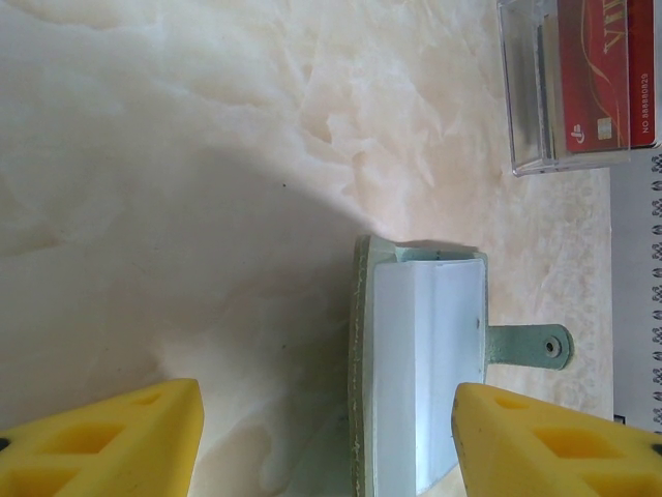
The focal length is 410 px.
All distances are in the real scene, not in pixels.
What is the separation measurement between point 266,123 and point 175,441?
84 millimetres

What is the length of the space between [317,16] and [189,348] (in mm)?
110

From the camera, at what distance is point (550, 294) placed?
1.070ft

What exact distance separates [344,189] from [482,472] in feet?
0.31

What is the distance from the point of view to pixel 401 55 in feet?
0.55

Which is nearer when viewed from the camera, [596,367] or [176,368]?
[176,368]

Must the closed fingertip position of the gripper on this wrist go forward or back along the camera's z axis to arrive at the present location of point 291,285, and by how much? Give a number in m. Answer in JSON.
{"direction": "forward", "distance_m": 0.030}

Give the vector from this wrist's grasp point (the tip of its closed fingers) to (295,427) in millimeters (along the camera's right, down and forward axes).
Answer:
(-10, 20, 32)

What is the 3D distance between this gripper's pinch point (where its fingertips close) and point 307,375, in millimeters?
37

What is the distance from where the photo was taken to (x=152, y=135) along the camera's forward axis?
9.3 cm

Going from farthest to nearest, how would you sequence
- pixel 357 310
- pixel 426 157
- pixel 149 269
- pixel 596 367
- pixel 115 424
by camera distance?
1. pixel 596 367
2. pixel 426 157
3. pixel 357 310
4. pixel 149 269
5. pixel 115 424

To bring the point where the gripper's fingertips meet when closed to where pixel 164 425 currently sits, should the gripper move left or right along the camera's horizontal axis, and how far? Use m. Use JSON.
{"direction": "left", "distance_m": 0.030}

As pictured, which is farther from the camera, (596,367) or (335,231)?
(596,367)

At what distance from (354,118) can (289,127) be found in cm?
3.2

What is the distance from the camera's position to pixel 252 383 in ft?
0.37

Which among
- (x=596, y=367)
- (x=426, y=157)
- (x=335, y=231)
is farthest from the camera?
(x=596, y=367)

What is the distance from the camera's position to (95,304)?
0.278 ft

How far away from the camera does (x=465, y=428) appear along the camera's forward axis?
0.09 metres

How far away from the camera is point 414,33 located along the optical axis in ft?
0.57

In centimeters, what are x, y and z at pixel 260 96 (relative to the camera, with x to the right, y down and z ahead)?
(-1.8, -4.4, 11.5)

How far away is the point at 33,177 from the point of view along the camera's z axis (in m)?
0.08

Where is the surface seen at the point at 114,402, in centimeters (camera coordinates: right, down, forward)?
(-4.0, 2.9, 7.7)

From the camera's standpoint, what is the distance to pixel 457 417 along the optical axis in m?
0.09

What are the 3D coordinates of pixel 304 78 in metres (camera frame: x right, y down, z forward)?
(-0.006, -0.055, 0.127)

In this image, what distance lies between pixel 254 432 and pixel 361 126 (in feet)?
0.35

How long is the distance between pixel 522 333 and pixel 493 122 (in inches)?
4.82

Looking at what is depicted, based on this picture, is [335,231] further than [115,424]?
Yes
